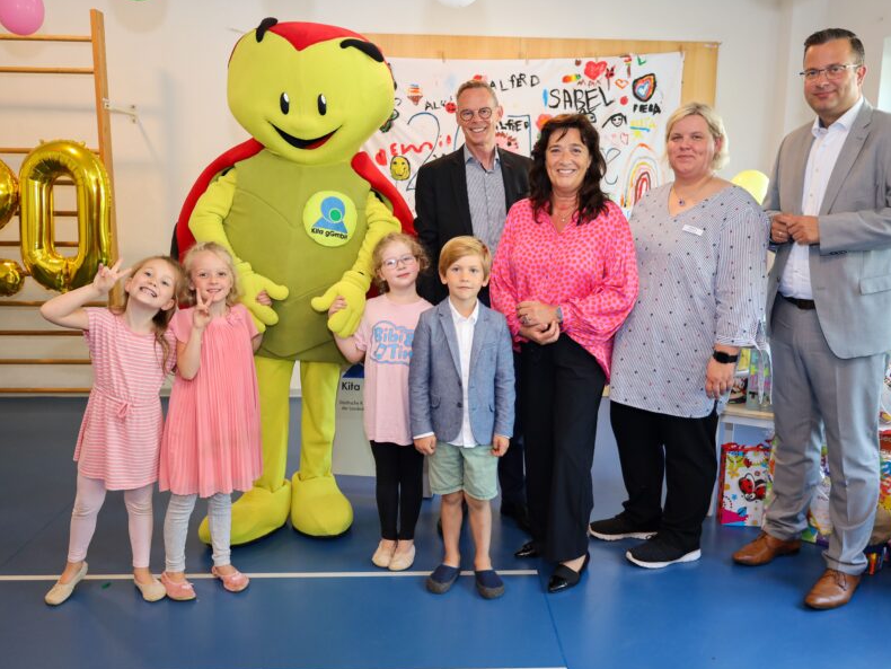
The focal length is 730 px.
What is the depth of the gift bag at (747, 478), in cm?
286.9
